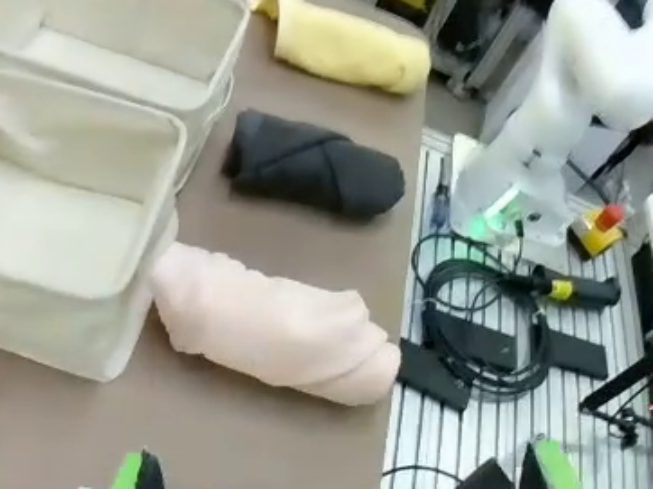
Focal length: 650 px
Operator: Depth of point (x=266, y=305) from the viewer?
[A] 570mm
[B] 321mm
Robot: [A] 570mm
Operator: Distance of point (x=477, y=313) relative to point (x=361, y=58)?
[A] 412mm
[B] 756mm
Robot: [A] 412mm
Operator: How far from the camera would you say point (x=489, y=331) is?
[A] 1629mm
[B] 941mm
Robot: [B] 941mm
